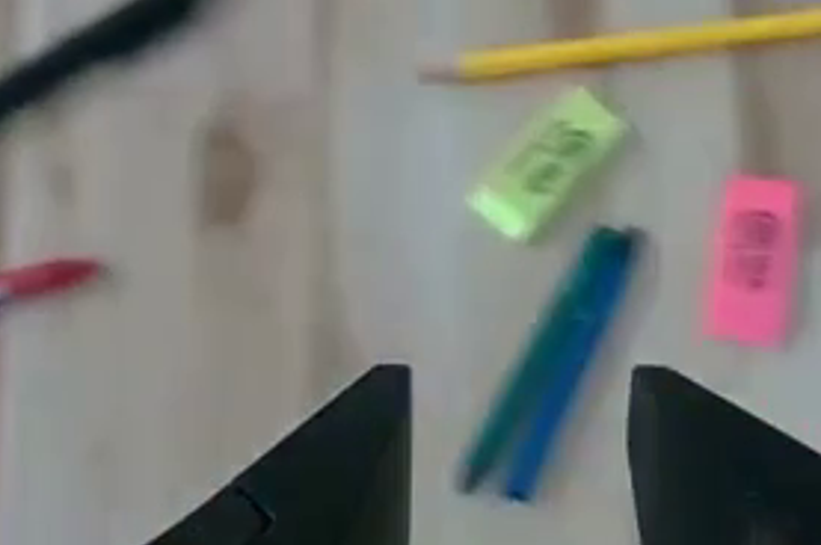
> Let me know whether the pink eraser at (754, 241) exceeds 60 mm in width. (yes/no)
No
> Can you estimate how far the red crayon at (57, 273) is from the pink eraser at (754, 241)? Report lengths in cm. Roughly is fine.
20 cm
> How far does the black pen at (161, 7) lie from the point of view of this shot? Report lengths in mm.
The depth is 287 mm.
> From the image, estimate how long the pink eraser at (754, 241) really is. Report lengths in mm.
I make the pink eraser at (754, 241) about 49 mm.
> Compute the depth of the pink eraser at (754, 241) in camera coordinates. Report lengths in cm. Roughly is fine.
29 cm.
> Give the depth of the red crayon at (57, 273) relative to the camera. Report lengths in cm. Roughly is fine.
Roughly 27 cm from the viewpoint.
